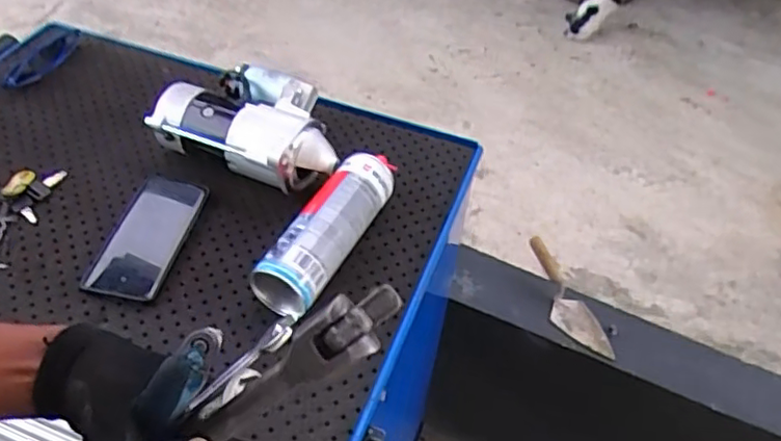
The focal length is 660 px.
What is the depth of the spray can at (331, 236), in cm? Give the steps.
Endpoints: (385, 157), (266, 307)
True size ≈ 20.2 cm
Size in the image = √((385 − 266)² + (307 − 157)²) = 191 px
Distance from the camera = focal length × true size / size in the image = 660 × 20.2 / 191 = 69.8 cm
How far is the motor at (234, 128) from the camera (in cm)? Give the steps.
Endpoints: (160, 93), (338, 162)
True size ≈ 22.4 cm
Size in the image = √((338 − 160)² + (162 − 93)²) = 191 px
Distance from the camera = focal length × true size / size in the image = 660 × 22.4 / 191 = 77.4 cm
